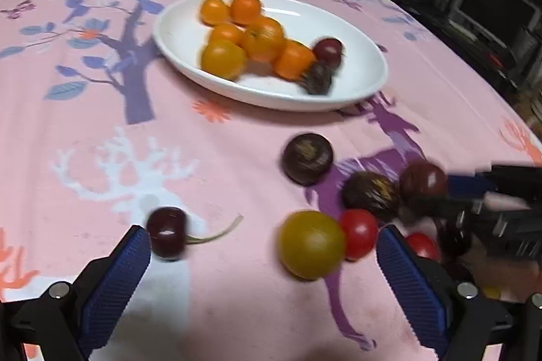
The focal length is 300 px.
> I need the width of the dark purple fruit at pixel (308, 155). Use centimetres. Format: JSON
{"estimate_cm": 3.4}
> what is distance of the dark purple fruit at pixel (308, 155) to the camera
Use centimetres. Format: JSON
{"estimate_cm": 19.8}
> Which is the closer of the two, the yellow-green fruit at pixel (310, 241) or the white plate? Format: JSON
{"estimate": "yellow-green fruit"}
